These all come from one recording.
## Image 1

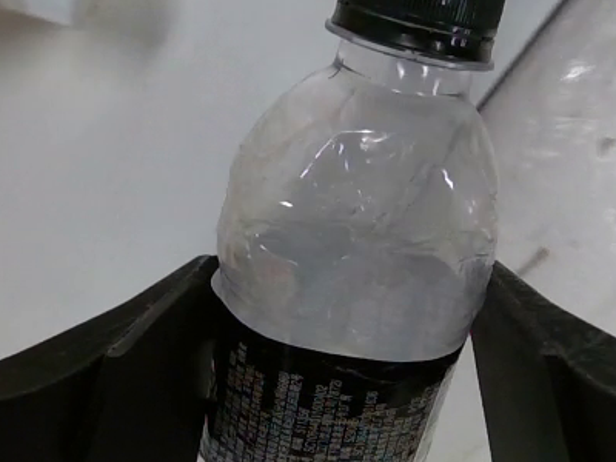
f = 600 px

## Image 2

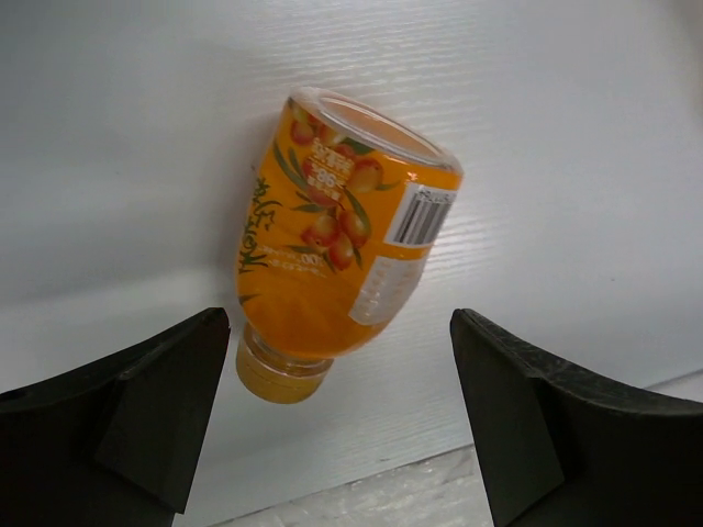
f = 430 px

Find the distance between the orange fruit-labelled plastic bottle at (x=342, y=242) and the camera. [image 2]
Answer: About 5.1 inches.
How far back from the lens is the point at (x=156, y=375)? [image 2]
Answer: About 3.8 inches.
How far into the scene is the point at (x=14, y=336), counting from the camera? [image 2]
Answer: About 6.8 inches.
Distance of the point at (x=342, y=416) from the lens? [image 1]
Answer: About 4.5 inches.
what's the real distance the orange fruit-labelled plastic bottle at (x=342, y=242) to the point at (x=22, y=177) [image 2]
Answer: About 4.8 inches.
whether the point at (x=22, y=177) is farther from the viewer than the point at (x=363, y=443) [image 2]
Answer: No.
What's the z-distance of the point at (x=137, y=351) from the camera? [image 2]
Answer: About 4.0 inches.
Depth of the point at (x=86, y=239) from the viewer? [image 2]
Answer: About 6.6 inches.
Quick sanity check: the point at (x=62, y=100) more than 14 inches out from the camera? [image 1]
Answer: No.
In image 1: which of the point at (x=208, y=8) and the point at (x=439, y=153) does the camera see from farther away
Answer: The point at (x=208, y=8).
